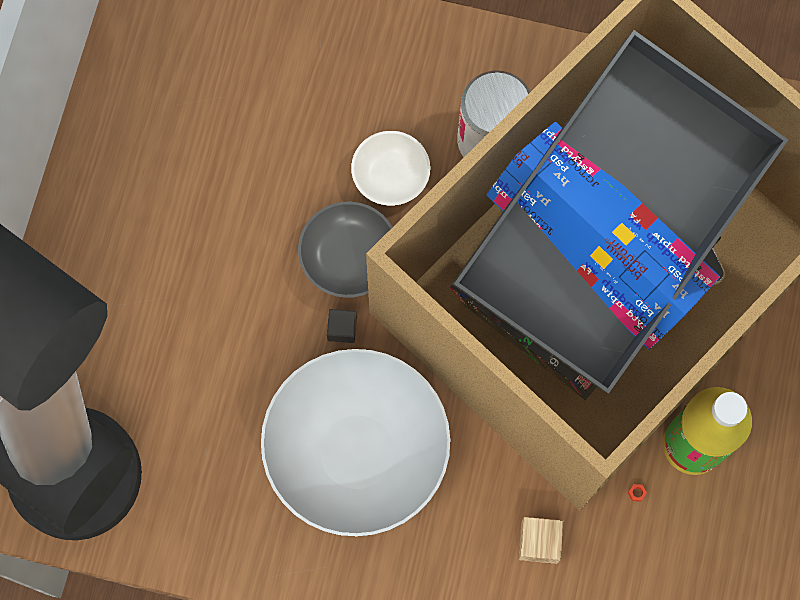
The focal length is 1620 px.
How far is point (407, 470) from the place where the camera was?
1.66 metres

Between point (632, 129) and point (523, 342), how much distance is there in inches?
9.38

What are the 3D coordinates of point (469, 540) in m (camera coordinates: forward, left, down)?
(1.650, -0.071, 0.245)

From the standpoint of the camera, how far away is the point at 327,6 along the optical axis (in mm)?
1802

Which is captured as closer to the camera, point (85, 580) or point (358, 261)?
point (358, 261)

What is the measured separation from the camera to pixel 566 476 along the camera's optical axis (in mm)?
1574

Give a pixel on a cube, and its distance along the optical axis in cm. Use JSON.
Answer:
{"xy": [341, 326], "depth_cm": 167.9}

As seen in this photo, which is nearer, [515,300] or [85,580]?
[515,300]

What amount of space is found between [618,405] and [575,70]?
1.168 feet

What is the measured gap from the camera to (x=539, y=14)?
2551 mm

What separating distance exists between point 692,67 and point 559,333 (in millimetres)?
322

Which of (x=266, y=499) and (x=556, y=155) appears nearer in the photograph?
(x=556, y=155)

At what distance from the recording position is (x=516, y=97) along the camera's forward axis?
65.24 inches

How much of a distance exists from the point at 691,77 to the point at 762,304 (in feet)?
0.72

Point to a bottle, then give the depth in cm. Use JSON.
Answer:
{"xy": [707, 430], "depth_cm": 152.2}

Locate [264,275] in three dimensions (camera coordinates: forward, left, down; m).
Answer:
(1.722, 0.144, -0.026)

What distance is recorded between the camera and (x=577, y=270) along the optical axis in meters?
1.53

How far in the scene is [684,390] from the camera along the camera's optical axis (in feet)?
4.81

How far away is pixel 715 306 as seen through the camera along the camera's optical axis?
1711mm
